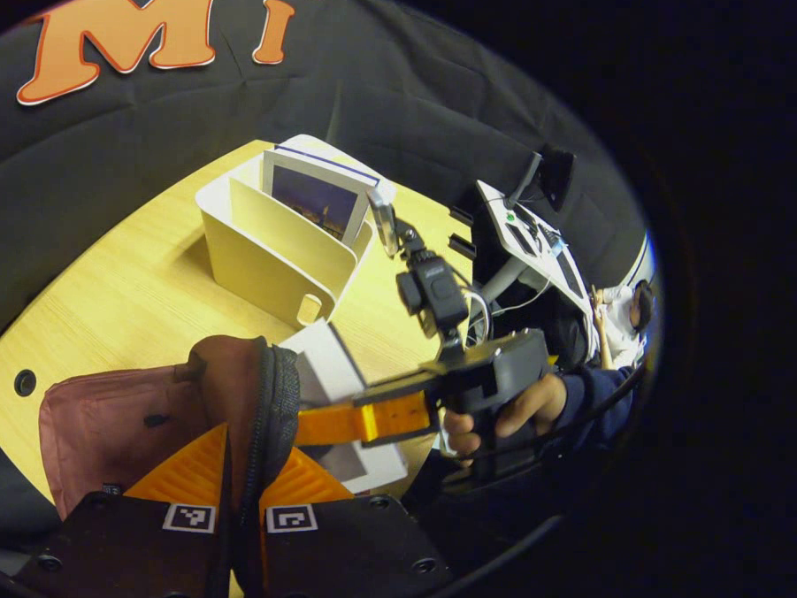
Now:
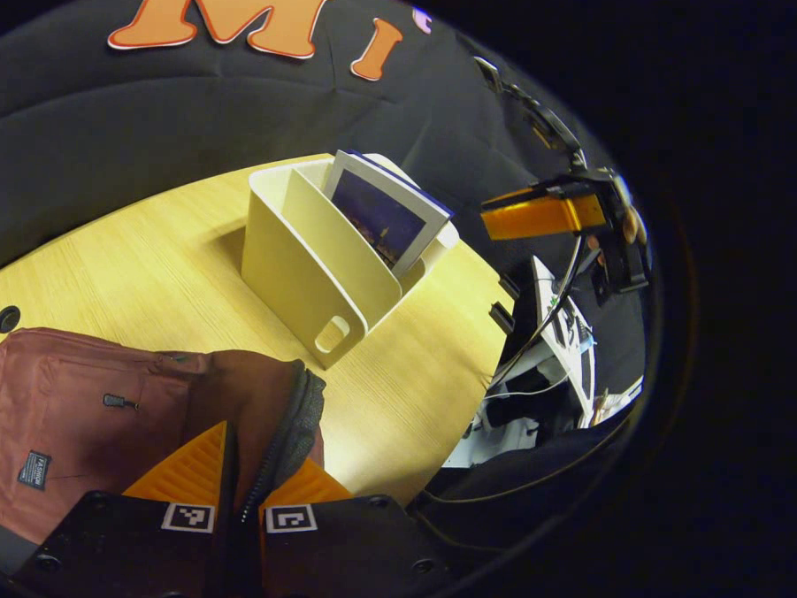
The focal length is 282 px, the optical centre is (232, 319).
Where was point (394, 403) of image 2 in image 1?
[388, 353]
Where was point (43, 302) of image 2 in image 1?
[50, 358]
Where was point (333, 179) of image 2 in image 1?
[267, 175]
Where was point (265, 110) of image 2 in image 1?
[183, 123]
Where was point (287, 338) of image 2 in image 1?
[273, 323]
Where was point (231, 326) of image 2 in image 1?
[224, 328]
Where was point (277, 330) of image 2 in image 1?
[262, 319]
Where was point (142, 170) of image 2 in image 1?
[93, 211]
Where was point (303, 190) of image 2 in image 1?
[245, 194]
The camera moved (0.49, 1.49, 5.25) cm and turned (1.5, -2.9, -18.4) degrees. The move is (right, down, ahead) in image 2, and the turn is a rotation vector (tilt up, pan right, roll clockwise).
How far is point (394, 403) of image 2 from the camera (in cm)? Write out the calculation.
In image 1: (388, 353)
Lens distortion: too large to triangulate
Estimated depth ≈ 38.2 cm
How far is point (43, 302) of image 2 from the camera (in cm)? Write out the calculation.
In image 1: (50, 358)
Lens distortion: too large to triangulate
Estimated depth ≈ 41.6 cm
